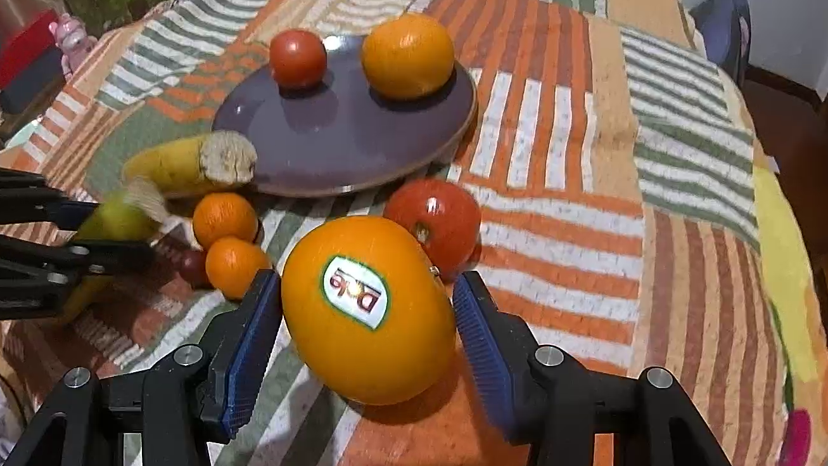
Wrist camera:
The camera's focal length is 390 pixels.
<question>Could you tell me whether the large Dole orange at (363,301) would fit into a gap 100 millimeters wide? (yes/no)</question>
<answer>yes</answer>
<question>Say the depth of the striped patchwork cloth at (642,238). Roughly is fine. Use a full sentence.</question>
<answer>The striped patchwork cloth at (642,238) sits 18 centimeters from the camera.</answer>
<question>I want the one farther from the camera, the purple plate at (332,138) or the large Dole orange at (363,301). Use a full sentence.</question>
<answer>In this photo, of the purple plate at (332,138) and the large Dole orange at (363,301), the more distant one is the purple plate.</answer>
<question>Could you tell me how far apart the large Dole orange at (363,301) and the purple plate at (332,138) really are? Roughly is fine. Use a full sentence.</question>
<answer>The large Dole orange at (363,301) and the purple plate at (332,138) sit about 18 centimeters from each other.</answer>
